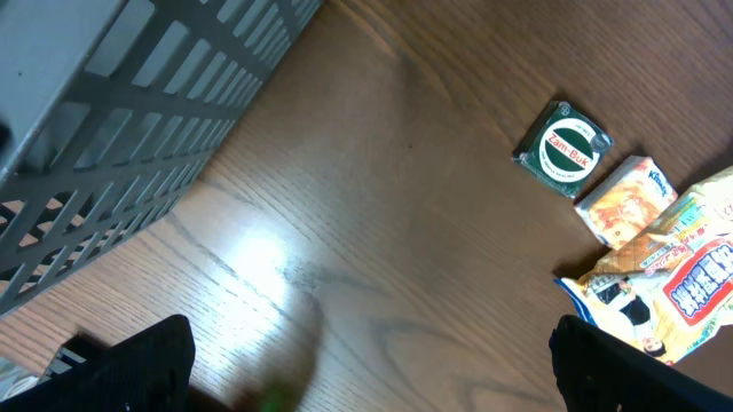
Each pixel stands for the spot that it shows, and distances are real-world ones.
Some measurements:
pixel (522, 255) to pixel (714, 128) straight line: 22.0 centimeters
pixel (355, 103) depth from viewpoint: 33.7 centimeters
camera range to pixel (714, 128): 35.5 centimeters
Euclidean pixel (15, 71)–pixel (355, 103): 28.1 centimeters
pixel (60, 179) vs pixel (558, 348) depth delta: 3.2 centimeters
